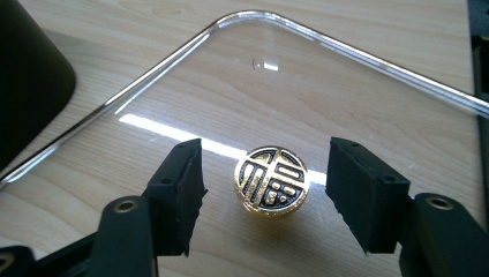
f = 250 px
What's the z-distance of the round gold-and-black knob from the camera? Answer in a sentence.
The image puts the round gold-and-black knob at a depth of 10.9 centimeters.
Would a 7 centimeters slot accommodate the round gold-and-black knob widthwise? (Y/N)
Y
